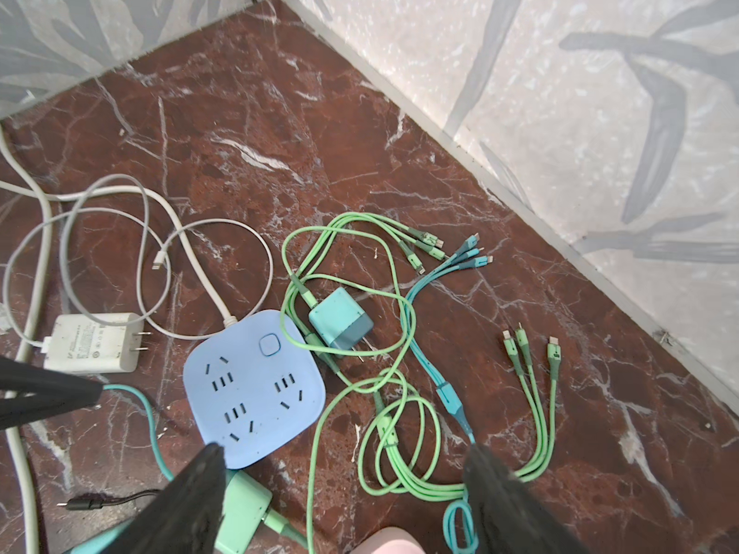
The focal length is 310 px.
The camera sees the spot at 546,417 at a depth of 11.8 in.
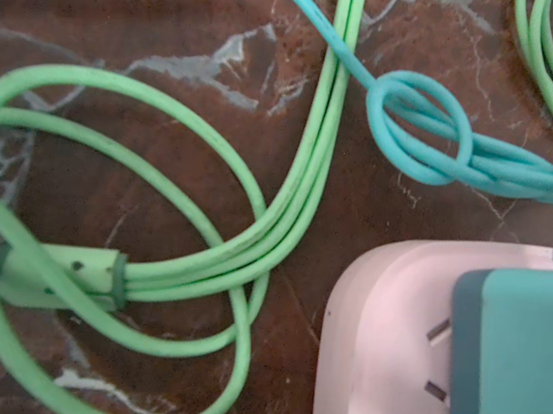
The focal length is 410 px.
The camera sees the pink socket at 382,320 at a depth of 3.6 in.
